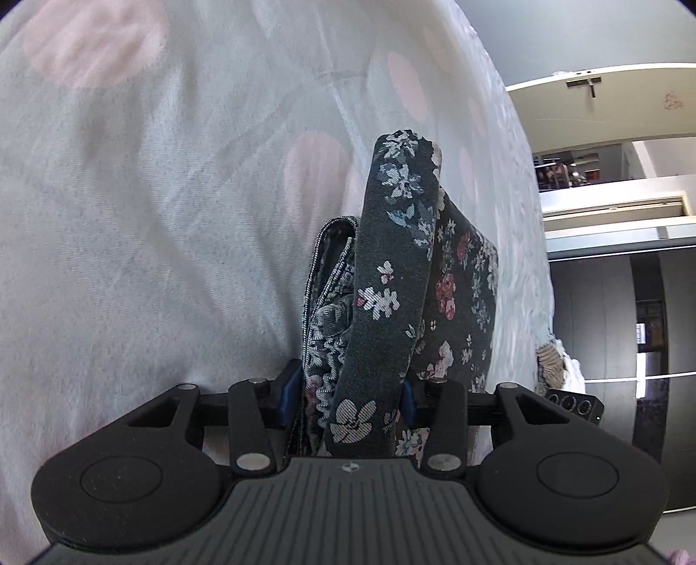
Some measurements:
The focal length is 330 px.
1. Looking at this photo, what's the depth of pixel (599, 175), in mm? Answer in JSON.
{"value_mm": 3543}
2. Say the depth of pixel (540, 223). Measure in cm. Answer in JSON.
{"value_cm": 102.1}
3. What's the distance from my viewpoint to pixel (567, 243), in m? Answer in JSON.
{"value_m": 1.844}
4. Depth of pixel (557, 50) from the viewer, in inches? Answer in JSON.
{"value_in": 48.2}
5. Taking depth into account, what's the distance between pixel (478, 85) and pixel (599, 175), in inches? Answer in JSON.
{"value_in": 185.9}
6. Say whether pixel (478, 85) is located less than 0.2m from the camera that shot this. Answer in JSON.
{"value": false}
